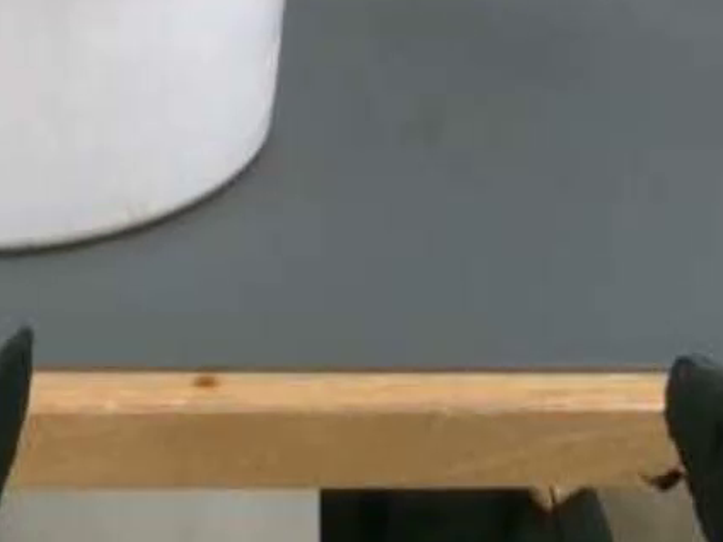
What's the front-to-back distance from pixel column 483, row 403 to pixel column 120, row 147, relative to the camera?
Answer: 4.3 centimeters
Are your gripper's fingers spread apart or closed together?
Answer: Spread apart
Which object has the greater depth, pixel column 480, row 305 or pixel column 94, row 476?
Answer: pixel column 480, row 305
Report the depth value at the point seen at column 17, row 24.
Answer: 26.4 centimeters
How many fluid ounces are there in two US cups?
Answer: Two US cups hold 16 US fluid ounces.
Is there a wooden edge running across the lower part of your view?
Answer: Yes, there is.
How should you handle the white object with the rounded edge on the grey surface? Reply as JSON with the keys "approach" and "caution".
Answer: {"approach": "move the camera to see the whole object before choosing a grasp", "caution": "close the gripper gently and avoid hitting the wooden edge"}
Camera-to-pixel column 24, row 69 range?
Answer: 27.1 centimeters
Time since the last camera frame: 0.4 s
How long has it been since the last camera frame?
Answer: 0.4 s
